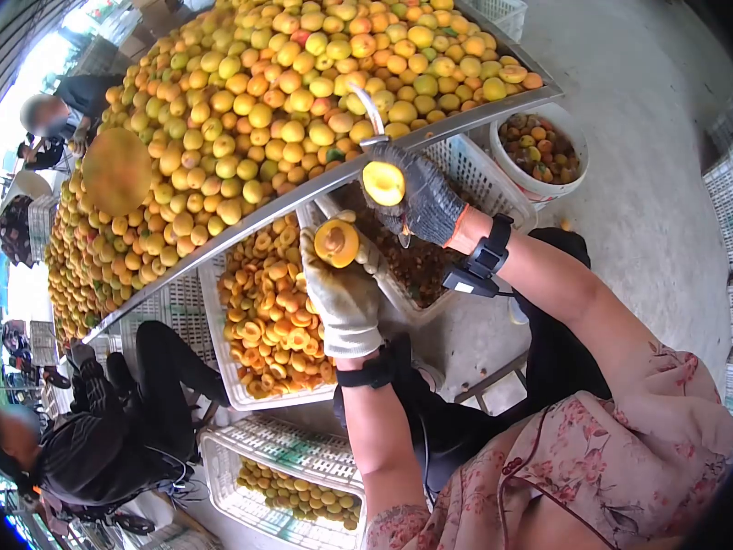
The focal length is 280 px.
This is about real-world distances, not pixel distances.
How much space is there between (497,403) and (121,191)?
1.13m

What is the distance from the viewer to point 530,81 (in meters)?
0.34

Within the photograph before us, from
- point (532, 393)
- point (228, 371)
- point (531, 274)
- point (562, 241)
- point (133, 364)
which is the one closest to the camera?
point (531, 274)

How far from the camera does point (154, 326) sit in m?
0.63

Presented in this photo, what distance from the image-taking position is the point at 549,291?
0.27 metres

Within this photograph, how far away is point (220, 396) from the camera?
2.649 ft

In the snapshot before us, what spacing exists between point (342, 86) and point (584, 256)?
47.8 cm

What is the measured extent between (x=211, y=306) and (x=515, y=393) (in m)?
0.90

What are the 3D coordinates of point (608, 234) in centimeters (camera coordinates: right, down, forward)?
(75.9, -11.4, 62.8)

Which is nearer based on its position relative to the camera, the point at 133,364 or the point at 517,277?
the point at 517,277

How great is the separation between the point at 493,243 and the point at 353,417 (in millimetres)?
253

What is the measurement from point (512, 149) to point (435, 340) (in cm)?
54.6

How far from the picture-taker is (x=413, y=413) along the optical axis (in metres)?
0.36

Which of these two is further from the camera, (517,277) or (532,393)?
(532,393)

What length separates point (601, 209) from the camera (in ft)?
2.08

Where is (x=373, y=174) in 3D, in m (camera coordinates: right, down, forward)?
(0.007, -0.104, 0.281)

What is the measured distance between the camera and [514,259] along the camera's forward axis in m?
0.27

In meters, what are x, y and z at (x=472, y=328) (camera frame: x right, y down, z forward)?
(0.301, 0.154, 0.749)

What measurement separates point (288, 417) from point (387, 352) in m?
0.72

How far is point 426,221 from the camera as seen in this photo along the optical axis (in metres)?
0.28

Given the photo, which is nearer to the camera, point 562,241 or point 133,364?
point 562,241

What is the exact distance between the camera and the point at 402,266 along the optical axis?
766 millimetres

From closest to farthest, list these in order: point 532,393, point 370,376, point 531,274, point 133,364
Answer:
1. point 531,274
2. point 370,376
3. point 532,393
4. point 133,364
